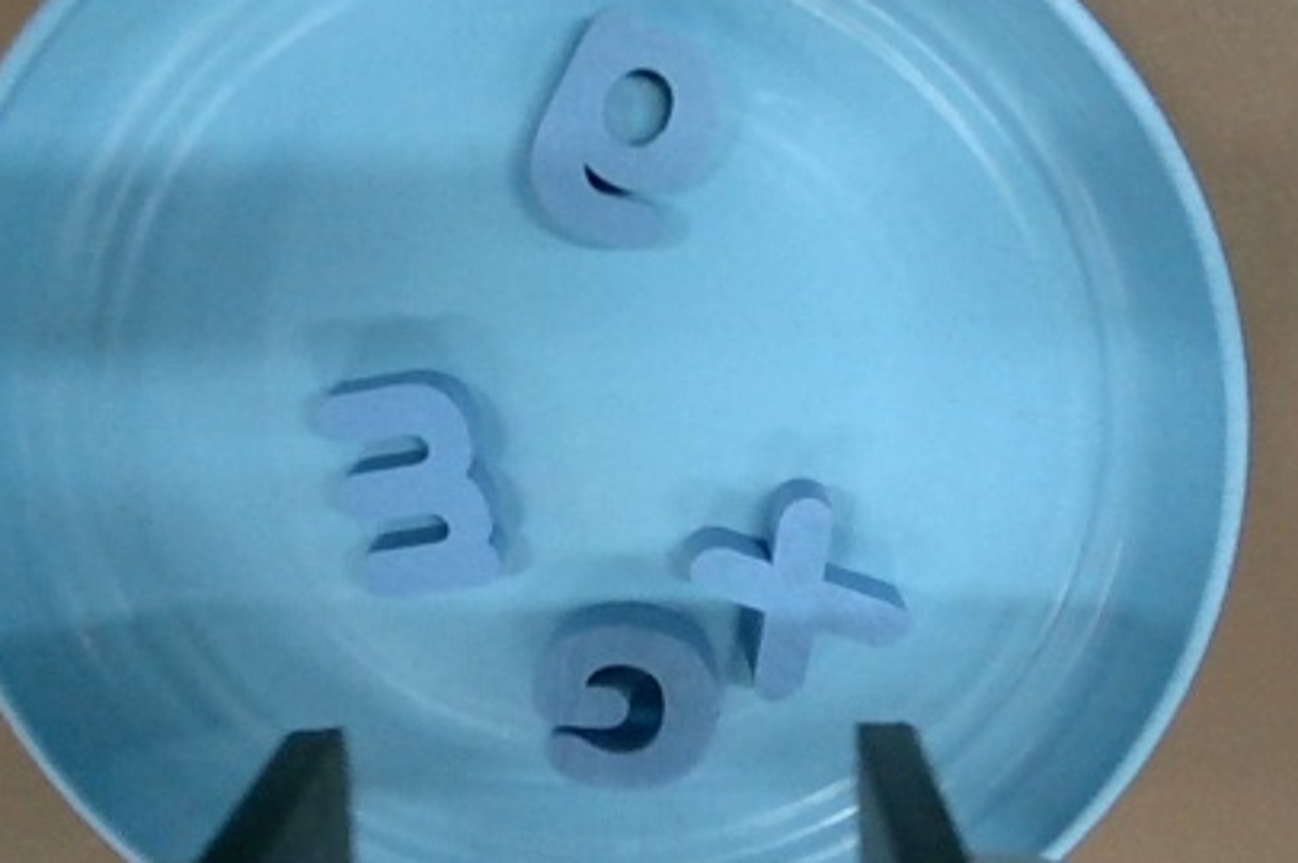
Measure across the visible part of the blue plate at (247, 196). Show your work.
True size: about 19.2 cm
Opposite edges: (13, 48), (1146, 749)
Size in pixels = sqrt((1146 - 13)^2 + (749 - 48)^2) = 1332 px
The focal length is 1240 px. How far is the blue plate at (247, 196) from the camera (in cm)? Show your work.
Depth = focal length * true size / size in pixels = 1240 * 19.2 / 1332 = 17.9 cm
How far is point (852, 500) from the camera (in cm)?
20.2
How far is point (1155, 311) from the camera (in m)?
0.18
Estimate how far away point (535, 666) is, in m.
0.21
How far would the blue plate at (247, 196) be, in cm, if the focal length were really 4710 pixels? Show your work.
Depth = focal length * true size / size in pixels = 4710 * 19.2 / 1332 = 67.9 cm
